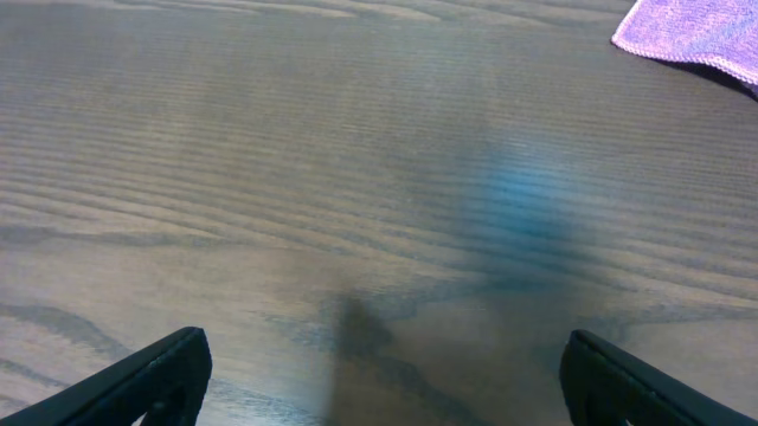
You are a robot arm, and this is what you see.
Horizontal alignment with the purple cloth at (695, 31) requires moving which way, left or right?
Right.
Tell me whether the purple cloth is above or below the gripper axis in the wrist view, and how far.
Up: 6.9 centimetres.
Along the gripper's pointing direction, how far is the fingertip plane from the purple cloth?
19.6 centimetres.
